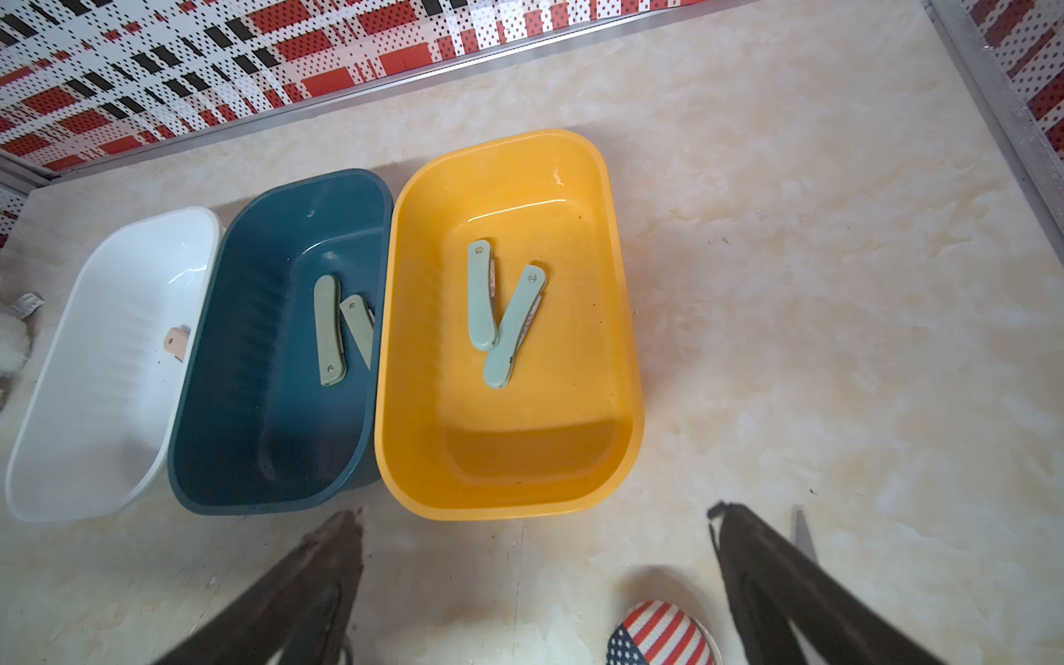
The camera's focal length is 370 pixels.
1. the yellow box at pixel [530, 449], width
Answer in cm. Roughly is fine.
17 cm
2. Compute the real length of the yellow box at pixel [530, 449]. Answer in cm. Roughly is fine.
25 cm
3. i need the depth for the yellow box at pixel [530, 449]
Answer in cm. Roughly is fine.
27 cm
